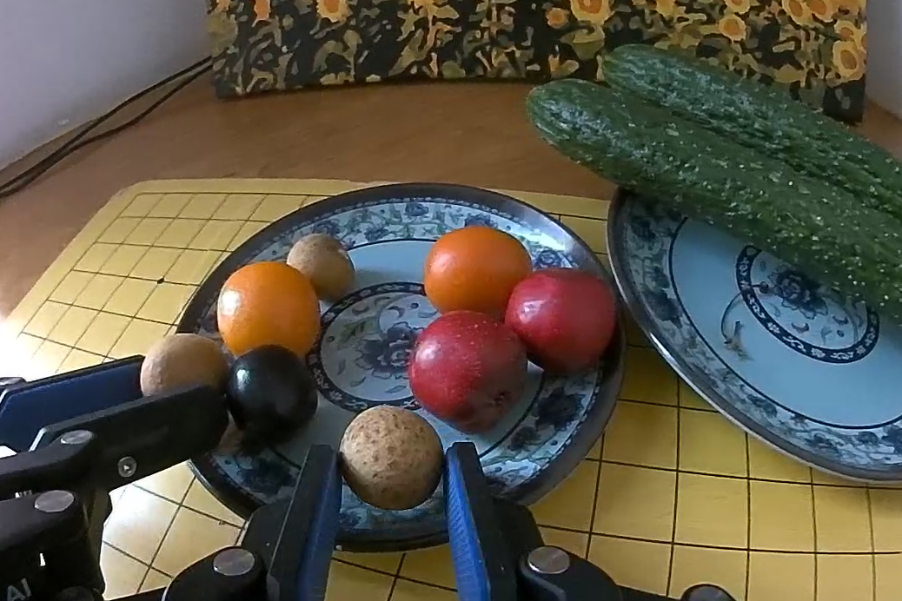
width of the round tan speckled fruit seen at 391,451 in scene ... 2.3 cm
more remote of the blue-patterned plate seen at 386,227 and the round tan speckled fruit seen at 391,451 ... the blue-patterned plate
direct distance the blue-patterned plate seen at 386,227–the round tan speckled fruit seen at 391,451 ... 12.2 cm
